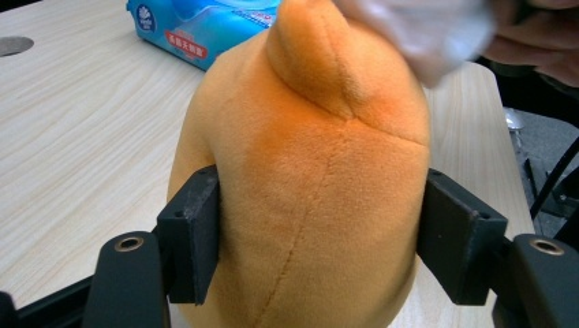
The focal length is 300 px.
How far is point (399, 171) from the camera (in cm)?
7.3
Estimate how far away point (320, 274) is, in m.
0.073
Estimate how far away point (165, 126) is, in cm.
24.7
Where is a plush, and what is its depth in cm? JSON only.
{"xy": [306, 119], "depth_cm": 7.2}
